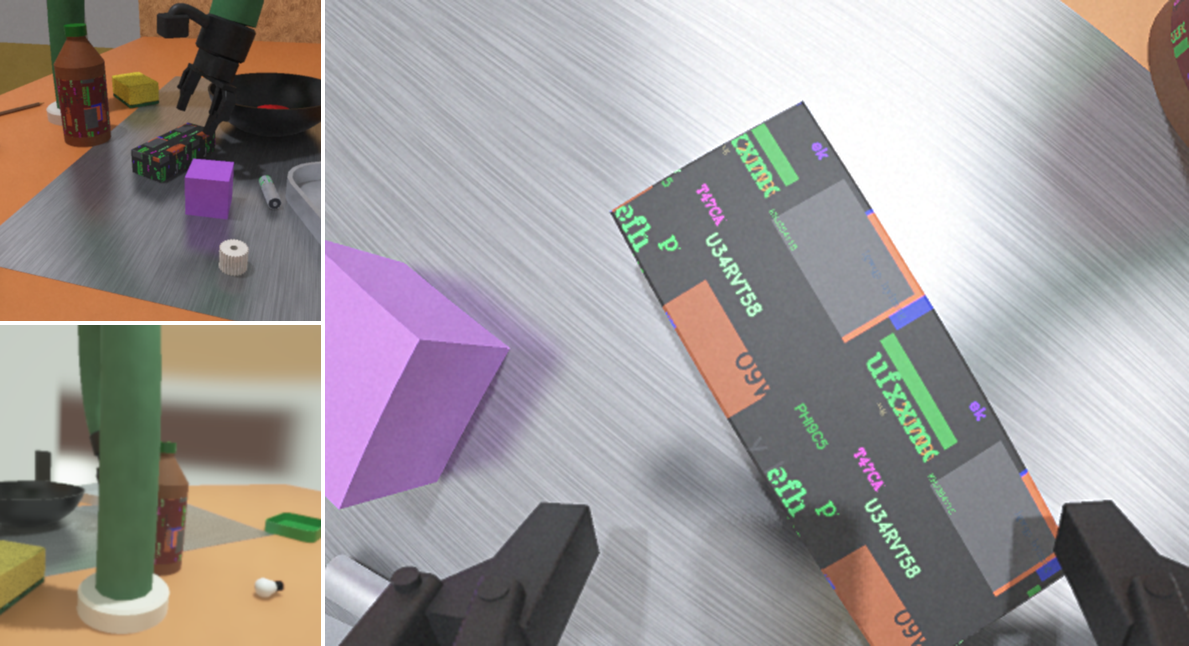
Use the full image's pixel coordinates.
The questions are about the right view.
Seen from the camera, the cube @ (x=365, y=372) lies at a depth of 11cm.
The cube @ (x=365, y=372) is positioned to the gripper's left.
